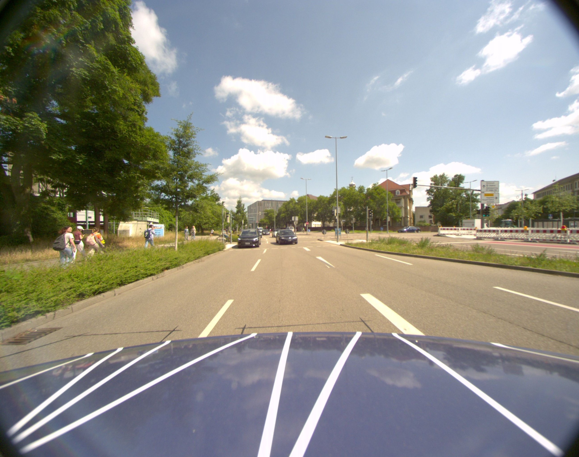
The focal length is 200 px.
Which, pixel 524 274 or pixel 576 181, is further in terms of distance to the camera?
pixel 576 181

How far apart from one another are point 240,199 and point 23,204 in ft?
61.6

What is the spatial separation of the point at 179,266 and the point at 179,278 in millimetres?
1354

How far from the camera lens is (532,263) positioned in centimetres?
665

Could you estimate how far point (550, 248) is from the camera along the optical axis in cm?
1236

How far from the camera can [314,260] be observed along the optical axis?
32.9 ft

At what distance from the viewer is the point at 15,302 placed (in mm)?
3561

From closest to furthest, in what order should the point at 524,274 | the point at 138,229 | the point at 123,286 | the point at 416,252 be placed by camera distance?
the point at 123,286 → the point at 524,274 → the point at 416,252 → the point at 138,229

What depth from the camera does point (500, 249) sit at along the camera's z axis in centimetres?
1245

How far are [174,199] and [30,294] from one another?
6374mm

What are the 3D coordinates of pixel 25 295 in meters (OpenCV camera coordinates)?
(-4.94, 1.21, 3.78)

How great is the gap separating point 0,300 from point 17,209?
1614cm

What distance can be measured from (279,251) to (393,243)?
8260 millimetres

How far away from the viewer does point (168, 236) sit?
22.9 metres

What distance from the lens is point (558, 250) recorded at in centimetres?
1143

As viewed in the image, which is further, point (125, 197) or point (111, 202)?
point (111, 202)

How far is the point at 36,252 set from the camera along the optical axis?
10.6m

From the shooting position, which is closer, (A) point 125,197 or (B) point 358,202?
(A) point 125,197

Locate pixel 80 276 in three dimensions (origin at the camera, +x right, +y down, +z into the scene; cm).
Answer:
(-510, 110, 494)

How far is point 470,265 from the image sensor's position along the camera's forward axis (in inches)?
289

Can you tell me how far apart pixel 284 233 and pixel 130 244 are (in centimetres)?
1338

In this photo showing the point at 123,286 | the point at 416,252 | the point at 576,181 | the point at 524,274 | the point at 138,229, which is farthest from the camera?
the point at 576,181

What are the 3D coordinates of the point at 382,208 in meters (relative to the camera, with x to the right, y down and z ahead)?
(33.91, -8.24, 75.11)
